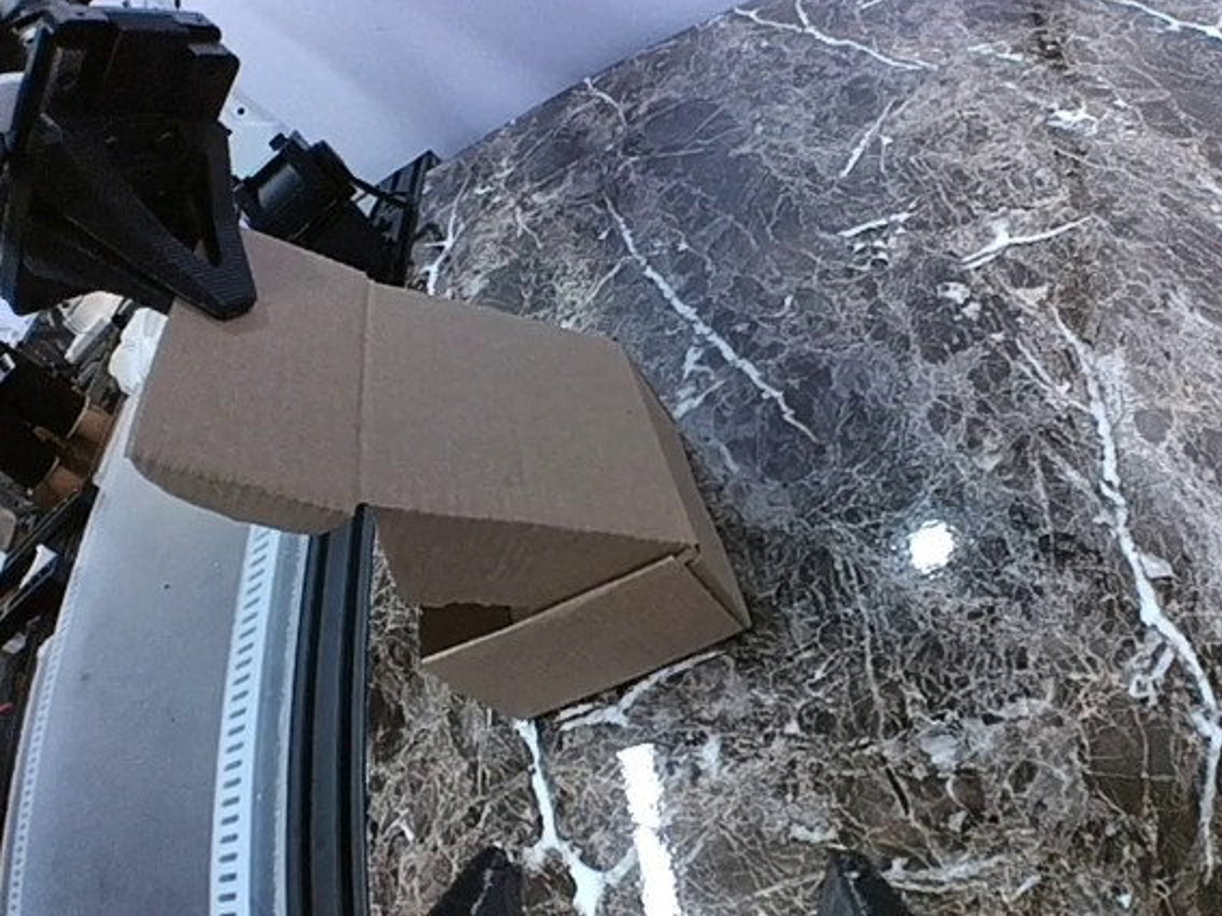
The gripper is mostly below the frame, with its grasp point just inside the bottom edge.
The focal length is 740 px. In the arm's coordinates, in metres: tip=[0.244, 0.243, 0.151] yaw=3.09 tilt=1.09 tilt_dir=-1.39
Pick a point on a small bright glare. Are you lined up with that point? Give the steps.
Small bright glare: at (932, 542)
Going straight down, the gripper lands at: (857, 911)
Gap right in the picture ≈ 0.040 m
Gap up in the picture ≈ 0.124 m
Picture right, in the arm's axes = (cos(yaw), sin(yaw)) = (cos(3.09), sin(3.09)) = (-0.999, 0.052)
Picture up, in the arm's axes = (-sin(yaw), cos(yaw)) = (-0.052, -0.999)
Move = gap right × picture right + gap up × picture up = 0.040 × (-0.999, 0.052) + 0.124 × (-0.052, -0.999) = (-0.046, -0.122) m
Goal = tip + move = (0.244, 0.243) + (-0.046, -0.122) = (0.198, 0.121) m
Distance to move = √((-0.046)² + (-0.122)²) = 0.130 m
Lined up (within 0.02 m)? 0.130 ≥ 0.02, so no
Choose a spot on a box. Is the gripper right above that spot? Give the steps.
Box: at (514, 455)
Going straight down, the gripper lands at: (857, 911)
Gap right in the picture ≈ -0.067 m
Gap up in the picture ≈ 0.123 m
Picture right, in the arm's axes = (cos(yaw), sin(yaw)) = (cos(3.09), sin(3.09)) = (-0.999, 0.052)
Picture up, in the arm's axes = (-sin(yaw), cos(yaw)) = (-0.052, -0.999)
Move = gap right × picture right + gap up × picture up = -0.067 × (-0.999, 0.052) + 0.123 × (-0.052, -0.999) = (0.061, -0.126) m
Goal = tip + move = (0.244, 0.243) + (0.061, -0.126) = (0.305, 0.117) m
Distance to move = √(0.061² + (-0.126)²) = 0.140 m
Lined up (within 0.02 m)? 0.140 ≥ 0.02, so no
